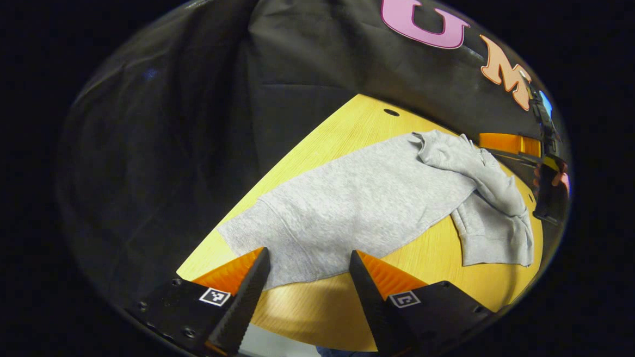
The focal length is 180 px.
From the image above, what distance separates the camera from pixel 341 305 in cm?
11.2

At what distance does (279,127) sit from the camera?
63.9cm

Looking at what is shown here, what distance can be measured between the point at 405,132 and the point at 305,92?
0.38m

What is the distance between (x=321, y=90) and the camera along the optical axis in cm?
55.9

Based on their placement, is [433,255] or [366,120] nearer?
[433,255]

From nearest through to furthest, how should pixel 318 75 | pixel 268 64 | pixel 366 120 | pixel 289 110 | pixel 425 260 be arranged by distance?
1. pixel 425 260
2. pixel 366 120
3. pixel 268 64
4. pixel 318 75
5. pixel 289 110

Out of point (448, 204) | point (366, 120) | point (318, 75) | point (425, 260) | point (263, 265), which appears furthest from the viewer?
point (318, 75)

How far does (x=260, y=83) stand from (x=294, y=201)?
1.734 ft

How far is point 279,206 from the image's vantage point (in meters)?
0.18

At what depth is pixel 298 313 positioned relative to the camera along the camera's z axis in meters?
0.10

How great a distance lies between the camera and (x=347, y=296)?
11.9 centimetres

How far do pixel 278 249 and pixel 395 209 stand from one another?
14.8 cm

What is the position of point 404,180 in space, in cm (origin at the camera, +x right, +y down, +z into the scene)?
(13.4, 0.3, 24.4)

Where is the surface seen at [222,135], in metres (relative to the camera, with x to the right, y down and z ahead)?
(-0.301, -0.161, 0.479)

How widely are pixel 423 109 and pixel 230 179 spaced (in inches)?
30.69

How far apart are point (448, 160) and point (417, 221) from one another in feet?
0.71

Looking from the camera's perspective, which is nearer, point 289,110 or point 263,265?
point 263,265

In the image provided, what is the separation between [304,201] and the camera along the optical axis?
19.4 centimetres

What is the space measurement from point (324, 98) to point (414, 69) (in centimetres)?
36.2

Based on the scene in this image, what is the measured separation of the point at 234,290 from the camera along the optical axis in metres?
0.07

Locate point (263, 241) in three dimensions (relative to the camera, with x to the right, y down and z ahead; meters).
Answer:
(-0.052, 0.069, 0.151)

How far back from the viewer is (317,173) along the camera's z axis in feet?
0.76

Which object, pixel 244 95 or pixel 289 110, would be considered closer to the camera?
pixel 244 95
